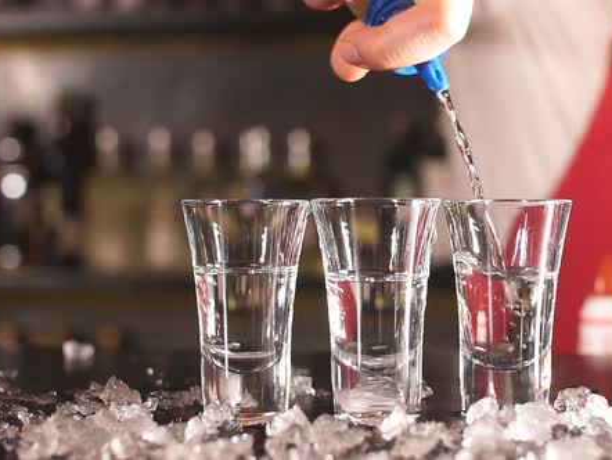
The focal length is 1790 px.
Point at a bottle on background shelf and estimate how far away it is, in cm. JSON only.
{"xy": [74, 168], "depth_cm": 296.8}
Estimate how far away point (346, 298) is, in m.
1.249
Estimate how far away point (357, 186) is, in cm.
296.8
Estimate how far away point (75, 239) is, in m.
2.898
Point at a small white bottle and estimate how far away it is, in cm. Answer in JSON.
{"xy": [604, 316], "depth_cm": 197.7}
